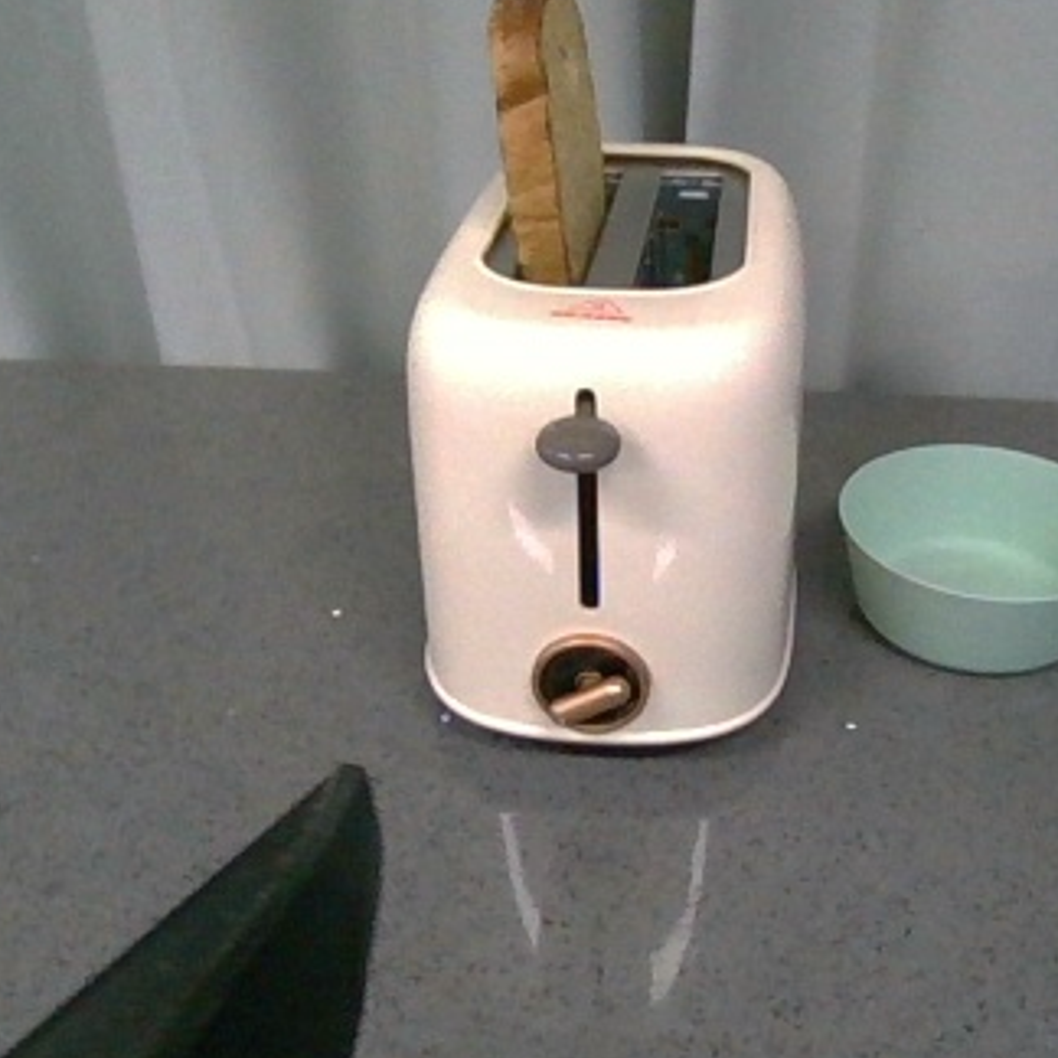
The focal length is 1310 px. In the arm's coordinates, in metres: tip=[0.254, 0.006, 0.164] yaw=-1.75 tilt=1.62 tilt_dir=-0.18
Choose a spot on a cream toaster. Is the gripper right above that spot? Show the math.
Cream toaster: at (609, 494)
Spot straight below the gripper: below the image
Offset right in the image ≈ -0.025 m
Offset up in the image ≈ 0.279 m
Image right, in the arm's axes = (cos(yaw), sin(yaw)) = (cos(-1.75), sin(-1.75)) = (-0.178, -0.984)
Image up, in the arm's axes = (-sin(yaw), cos(yaw)) = (0.984, -0.178)
Move = offset right * image right + offset up * image up = -0.025 * (-0.178, -0.984) + 0.279 * (0.984, -0.178) = (0.279, -0.025) m
Target = tip + move = (0.254, 0.006) + (0.279, -0.025) = (0.533, -0.019) m
Length of the move = sqrt(0.279^2 + (-0.025)^2) = 0.280 m
Lined up (within 0.02 m)? 0.280 >= 0.02, so no
